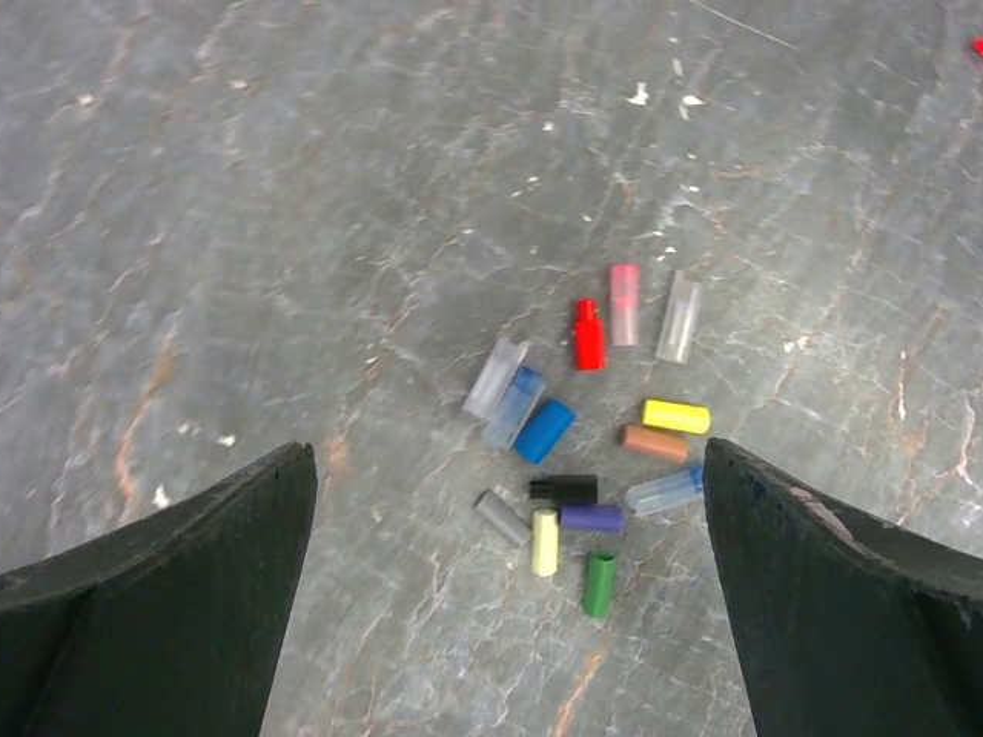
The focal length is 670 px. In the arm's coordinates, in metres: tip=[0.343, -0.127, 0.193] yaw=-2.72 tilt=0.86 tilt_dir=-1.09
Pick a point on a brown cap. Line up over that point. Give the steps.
Brown cap: at (647, 441)
Going straight down, the gripper lands at: (538, 400)
Offset right in the picture ≈ 0.052 m
Offset up in the picture ≈ -0.020 m
Picture right, in the arm's axes = (cos(yaw), sin(yaw)) = (cos(-2.72), sin(-2.72)) = (-0.912, -0.409)
Picture up, in the arm's axes = (-sin(yaw), cos(yaw)) = (0.409, -0.912)
Move = offset right · picture right + offset up · picture up = 0.052 · (-0.912, -0.409) + (-0.020) · (0.409, -0.912) = (-0.056, -0.003) m
Goal = tip + move = (0.343, -0.127) + (-0.056, -0.003) = (0.287, -0.130) m
Length of the move = √((-0.056)² + (-0.003)²) = 0.056 m
Lined up before moving (within 0.02 m)? 0.056 ≥ 0.02, so no
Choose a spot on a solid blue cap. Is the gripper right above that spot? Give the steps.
Solid blue cap: at (544, 430)
Going straight down, the gripper lands at: (538, 400)
Offset right in the picture ≈ 0.002 m
Offset up in the picture ≈ -0.014 m
Picture right, in the arm's axes = (cos(yaw), sin(yaw)) = (cos(-2.72), sin(-2.72)) = (-0.912, -0.409)
Picture up, in the arm's axes = (-sin(yaw), cos(yaw)) = (0.409, -0.912)
Move = offset right · picture right + offset up · picture up = 0.002 · (-0.912, -0.409) + (-0.014) · (0.409, -0.912) = (-0.008, 0.012) m
Goal = tip + move = (0.343, -0.127) + (-0.008, 0.012) = (0.335, -0.115) m
Length of the move = √((-0.008)² + 0.012²) = 0.014 m
Lined up (within 0.02 m)? 0.014 < 0.02, so yes
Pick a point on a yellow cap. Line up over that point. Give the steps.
Yellow cap: at (684, 418)
Going straight down, the gripper lands at: (538, 400)
Offset right in the picture ≈ 0.069 m
Offset up in the picture ≈ -0.009 m
Picture right, in the arm's axes = (cos(yaw), sin(yaw)) = (cos(-2.72), sin(-2.72)) = (-0.912, -0.409)
Picture up, in the arm's axes = (-sin(yaw), cos(yaw)) = (0.409, -0.912)
Move = offset right · picture right + offset up · picture up = 0.069 · (-0.912, -0.409) + (-0.009) · (0.409, -0.912) = (-0.067, -0.020) m
Goal = tip + move = (0.343, -0.127) + (-0.067, -0.020) = (0.276, -0.147) m
Length of the move = √((-0.067)² + (-0.020)²) = 0.070 m
Lined up before moving (within 0.02 m)? 0.070 ≥ 0.02, so no
